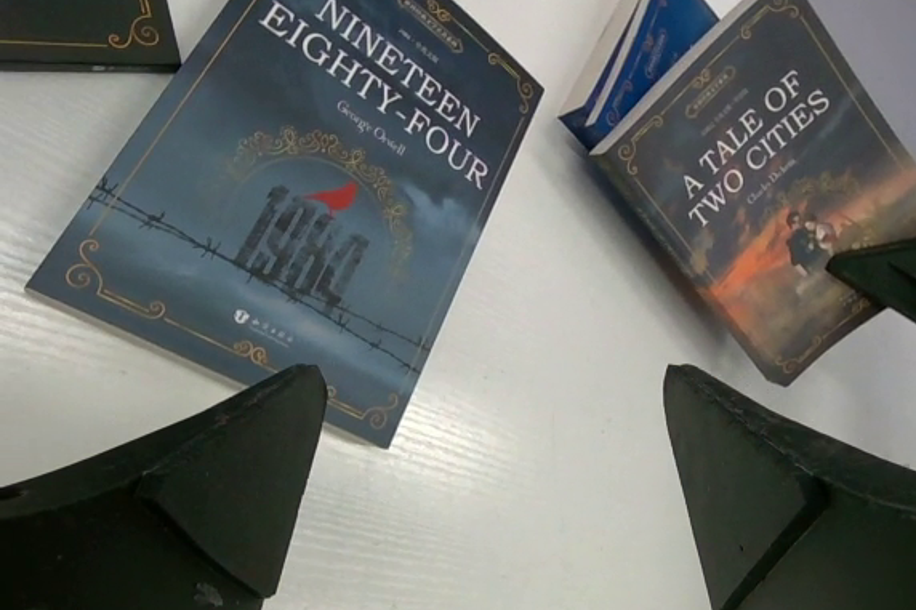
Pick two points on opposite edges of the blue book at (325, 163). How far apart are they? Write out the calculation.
True size ≈ 14.5 cm
Opposite edges: (164, 92), (481, 232)
Size in pixels = √((481 - 164)² + (232 - 92)²) = 347 px
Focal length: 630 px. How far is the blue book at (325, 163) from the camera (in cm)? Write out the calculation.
Depth = focal length · true size / size in pixels = 630 · 14.5 / 347 = 26.3 cm
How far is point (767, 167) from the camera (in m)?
0.366
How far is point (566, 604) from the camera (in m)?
0.352
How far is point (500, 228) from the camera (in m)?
0.344
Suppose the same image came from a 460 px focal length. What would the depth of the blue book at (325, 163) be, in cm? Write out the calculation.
Depth = focal length · true size / size in pixels = 460 · 14.5 / 347 = 19.2 cm
